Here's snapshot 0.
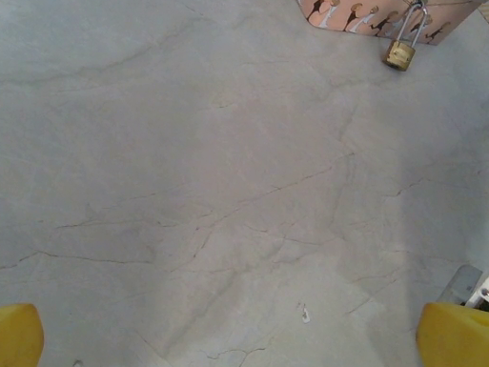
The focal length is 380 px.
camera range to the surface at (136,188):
0.234 m
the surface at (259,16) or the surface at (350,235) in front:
The surface at (350,235)
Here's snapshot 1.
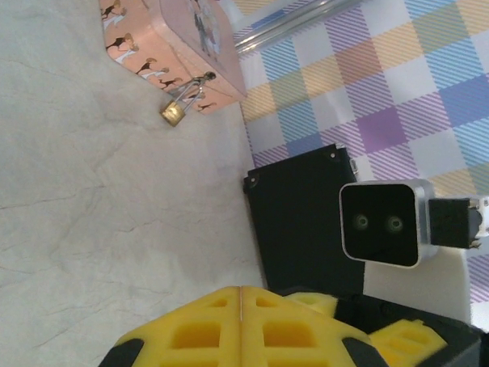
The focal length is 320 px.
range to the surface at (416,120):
0.703 m
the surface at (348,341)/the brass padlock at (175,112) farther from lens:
The brass padlock at (175,112)
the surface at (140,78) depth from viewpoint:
0.422 m
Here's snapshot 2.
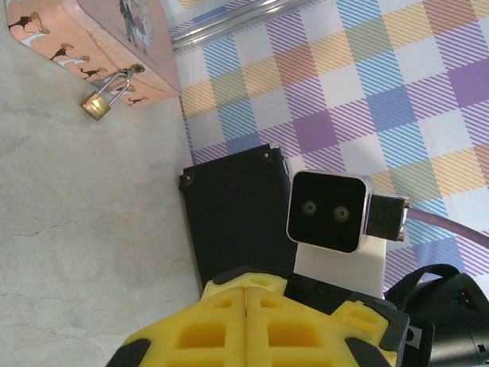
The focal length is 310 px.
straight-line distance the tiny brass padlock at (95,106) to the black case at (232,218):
0.296 m
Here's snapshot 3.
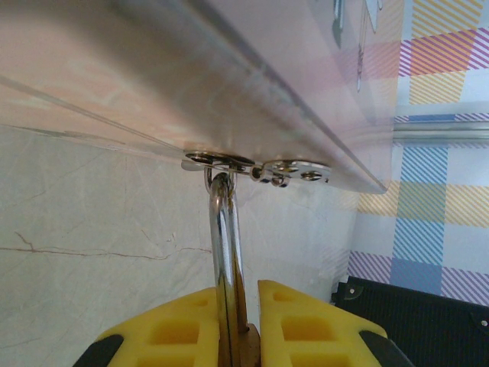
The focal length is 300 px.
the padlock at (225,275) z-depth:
0.074 m
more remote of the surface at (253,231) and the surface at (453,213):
The surface at (453,213)
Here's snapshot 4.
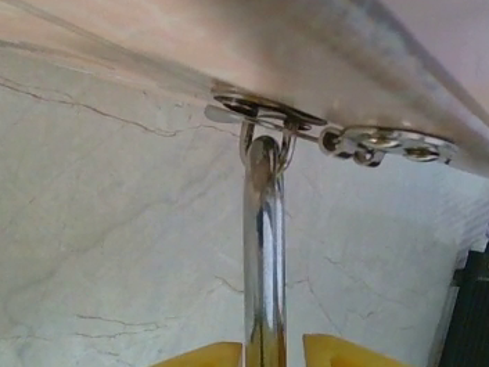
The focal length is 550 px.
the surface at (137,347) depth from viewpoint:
0.152 m
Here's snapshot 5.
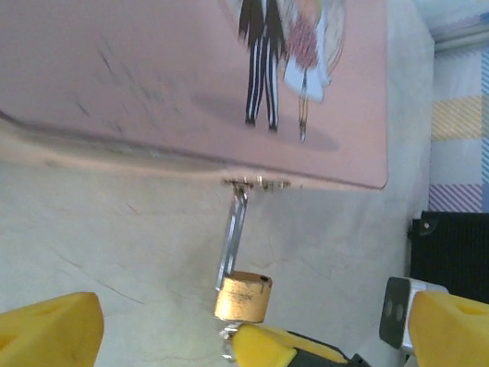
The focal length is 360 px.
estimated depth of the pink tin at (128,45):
0.104 m
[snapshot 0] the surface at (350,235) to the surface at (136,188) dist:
0.165 m
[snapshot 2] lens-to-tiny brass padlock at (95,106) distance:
0.405 m
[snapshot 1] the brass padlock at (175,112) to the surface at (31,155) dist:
0.225 m
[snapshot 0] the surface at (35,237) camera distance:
0.195 m
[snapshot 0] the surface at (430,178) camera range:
0.372 m
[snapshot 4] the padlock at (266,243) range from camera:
0.083 m
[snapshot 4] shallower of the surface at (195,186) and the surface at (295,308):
The surface at (195,186)
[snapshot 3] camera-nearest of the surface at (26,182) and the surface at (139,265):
The surface at (26,182)
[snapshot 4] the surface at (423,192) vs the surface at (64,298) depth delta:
0.224 m
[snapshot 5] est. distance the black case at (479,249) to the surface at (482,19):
0.470 m
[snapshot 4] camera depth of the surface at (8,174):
0.109 m
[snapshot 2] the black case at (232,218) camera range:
0.579 m
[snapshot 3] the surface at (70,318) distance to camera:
0.102 m
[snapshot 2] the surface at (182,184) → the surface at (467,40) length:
0.701 m
